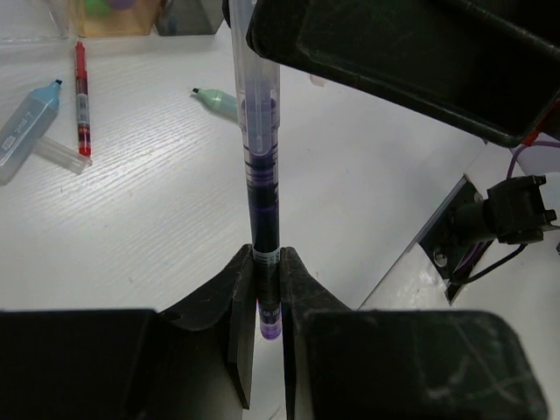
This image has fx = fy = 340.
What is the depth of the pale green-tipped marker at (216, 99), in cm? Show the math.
Physical size ~ 2.5 cm
Edge pixels: (212, 111), (221, 91)
Size in the image = sqrt((221 - 212)**2 + (111 - 91)**2) = 22 px
Distance = focal length * physical size / size in the image = 340 * 2.5 / 22 = 38.6 cm
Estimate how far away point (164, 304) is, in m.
0.313
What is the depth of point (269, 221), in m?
0.109
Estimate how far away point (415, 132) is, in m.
0.571
